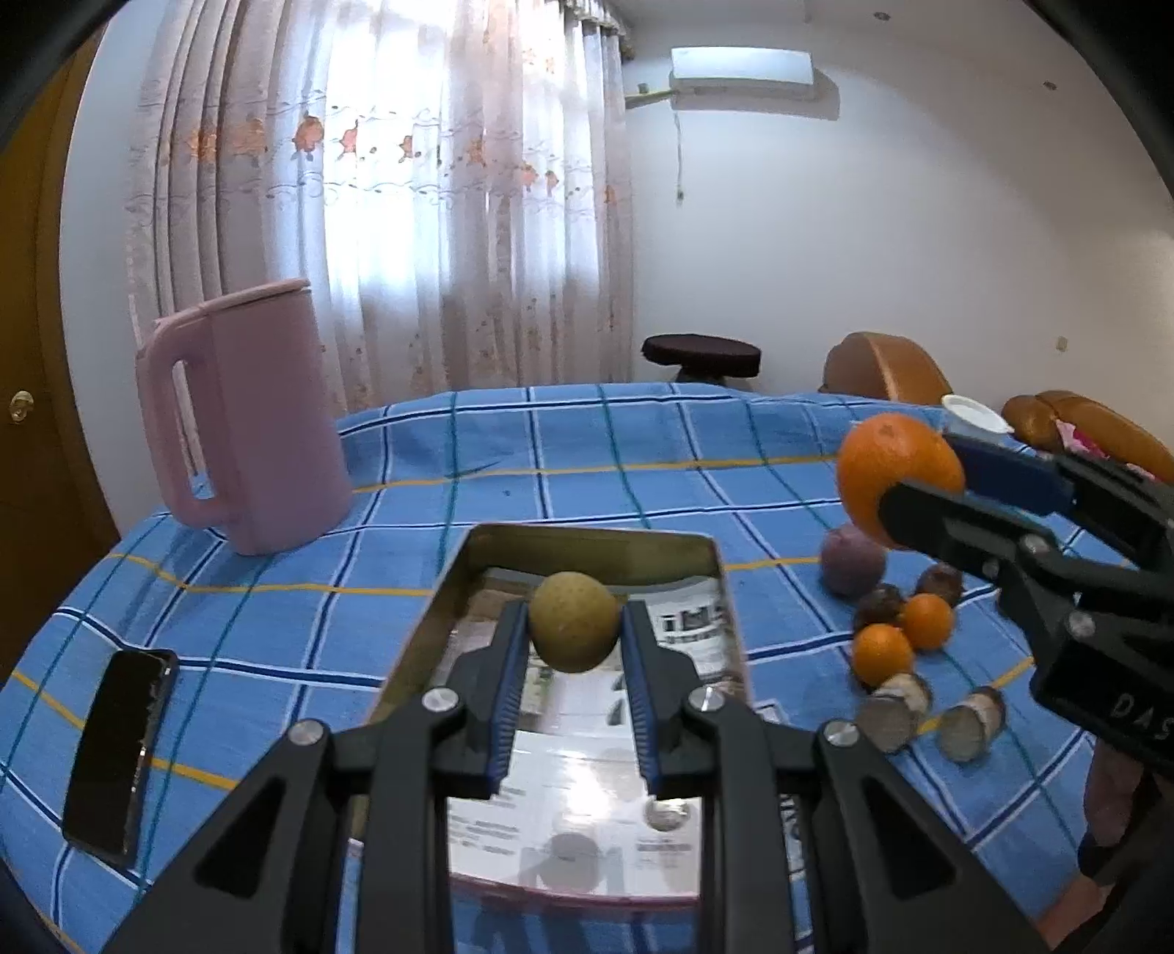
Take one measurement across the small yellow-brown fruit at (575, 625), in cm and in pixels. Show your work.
Physical size ≈ 2.7 cm
Opposite edges: (575, 572), (575, 673)
Size in the image = 673 − 572 = 101 px
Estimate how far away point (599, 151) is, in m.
1.744
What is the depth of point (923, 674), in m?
0.196
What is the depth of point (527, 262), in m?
1.550
